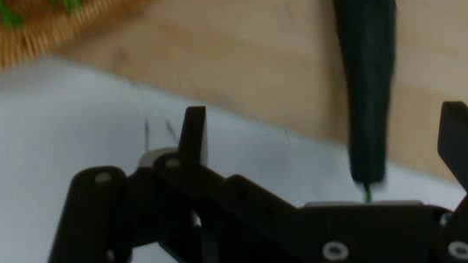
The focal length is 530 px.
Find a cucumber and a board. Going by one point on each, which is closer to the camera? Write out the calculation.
Cucumber: at (362, 17), depth ≈ 29.2 cm
Board: at (252, 25), depth ≈ 33.9 cm
Compare the depths: 29.2 < 33.9
Closer: cucumber
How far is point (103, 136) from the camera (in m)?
0.343
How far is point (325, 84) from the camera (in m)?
0.324
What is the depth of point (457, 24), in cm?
31.5
